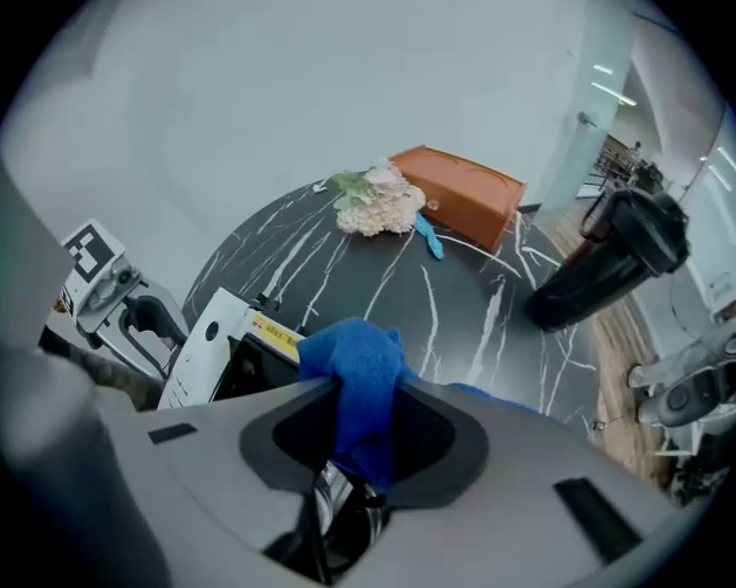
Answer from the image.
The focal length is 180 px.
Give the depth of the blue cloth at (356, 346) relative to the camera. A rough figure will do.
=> The depth is 10 cm.
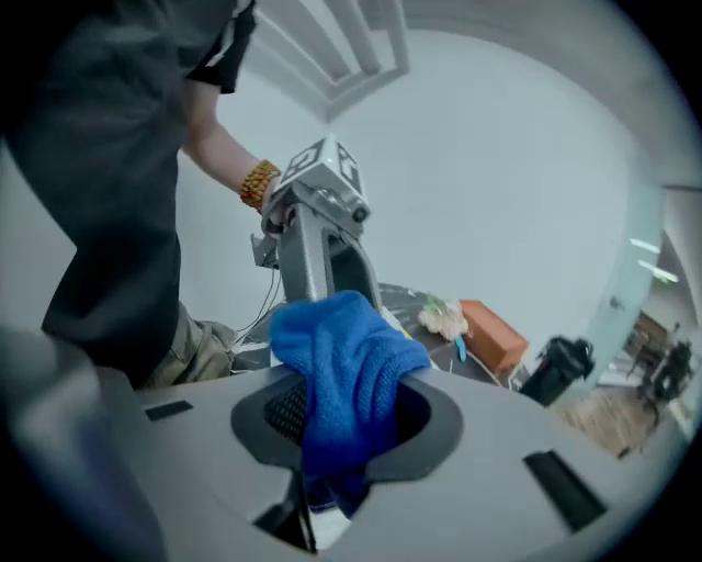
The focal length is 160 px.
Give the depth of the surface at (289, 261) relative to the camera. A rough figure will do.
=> The depth is 12 cm.
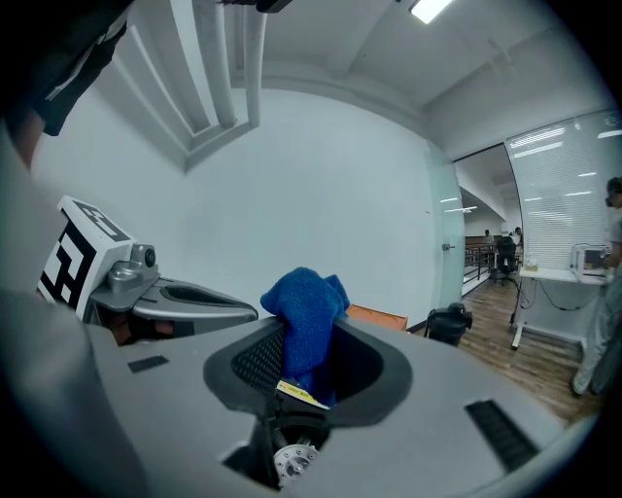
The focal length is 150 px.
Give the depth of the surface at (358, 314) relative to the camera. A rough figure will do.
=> The depth is 53 cm.
